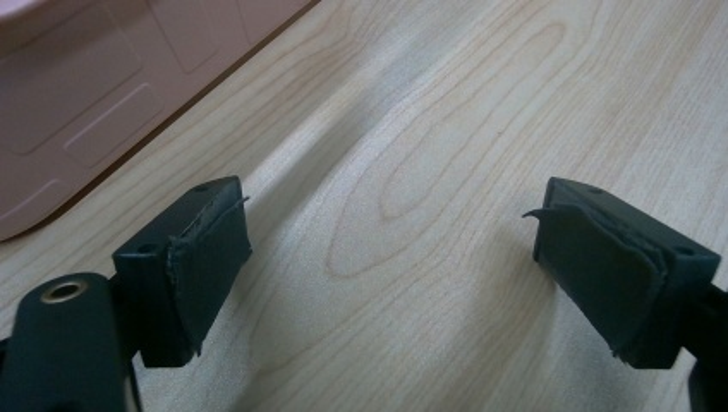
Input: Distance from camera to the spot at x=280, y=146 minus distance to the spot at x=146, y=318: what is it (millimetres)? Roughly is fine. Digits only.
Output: 51
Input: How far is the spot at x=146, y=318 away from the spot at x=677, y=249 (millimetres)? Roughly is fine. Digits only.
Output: 90
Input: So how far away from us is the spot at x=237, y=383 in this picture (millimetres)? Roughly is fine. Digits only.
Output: 88
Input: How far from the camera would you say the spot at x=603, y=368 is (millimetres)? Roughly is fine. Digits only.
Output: 90
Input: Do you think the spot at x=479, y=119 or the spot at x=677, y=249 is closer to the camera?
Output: spot at x=677, y=249
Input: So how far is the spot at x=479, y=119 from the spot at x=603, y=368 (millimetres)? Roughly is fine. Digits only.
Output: 77
